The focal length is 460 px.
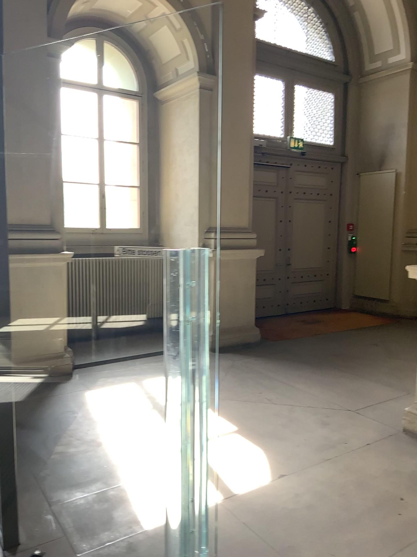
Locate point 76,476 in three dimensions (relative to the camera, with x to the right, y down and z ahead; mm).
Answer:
(-838, 1297, 2947)

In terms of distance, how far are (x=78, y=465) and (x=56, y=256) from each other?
2327 millimetres

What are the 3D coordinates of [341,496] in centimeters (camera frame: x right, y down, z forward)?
(80, 133, 276)

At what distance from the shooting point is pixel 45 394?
14.1 ft

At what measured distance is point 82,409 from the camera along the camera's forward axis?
3941mm

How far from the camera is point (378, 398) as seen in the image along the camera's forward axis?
4336 millimetres

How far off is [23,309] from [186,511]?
3.63m

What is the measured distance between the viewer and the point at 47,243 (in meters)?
4.70

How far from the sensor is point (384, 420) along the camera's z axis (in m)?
3.87

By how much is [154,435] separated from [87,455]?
53 cm

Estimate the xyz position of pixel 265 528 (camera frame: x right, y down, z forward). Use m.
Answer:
(0.30, 1.36, 2.46)

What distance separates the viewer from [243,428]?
366 centimetres

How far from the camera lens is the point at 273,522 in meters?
2.51

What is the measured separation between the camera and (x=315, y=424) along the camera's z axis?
3764 millimetres

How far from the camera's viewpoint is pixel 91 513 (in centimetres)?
257

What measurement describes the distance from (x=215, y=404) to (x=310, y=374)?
4.47 ft
